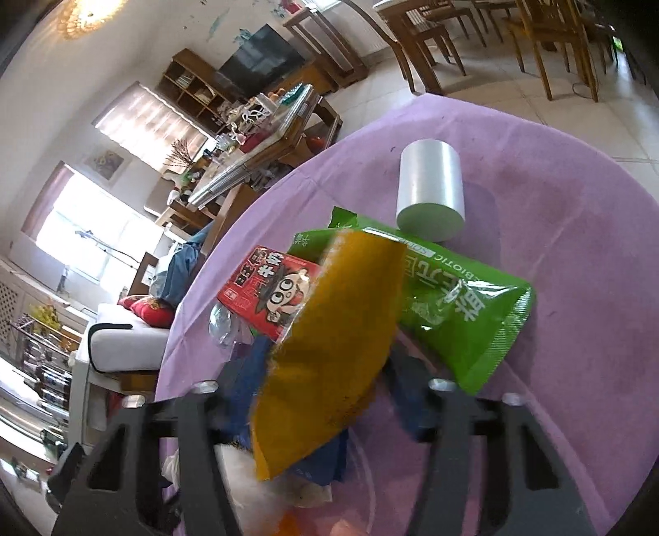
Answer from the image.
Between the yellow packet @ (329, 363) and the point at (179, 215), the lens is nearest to the yellow packet @ (329, 363).
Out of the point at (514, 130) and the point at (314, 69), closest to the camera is the point at (514, 130).
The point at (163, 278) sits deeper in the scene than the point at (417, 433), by eighty-four centimetres.
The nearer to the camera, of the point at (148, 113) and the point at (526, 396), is the point at (526, 396).
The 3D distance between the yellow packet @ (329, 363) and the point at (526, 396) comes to nine centimetres.
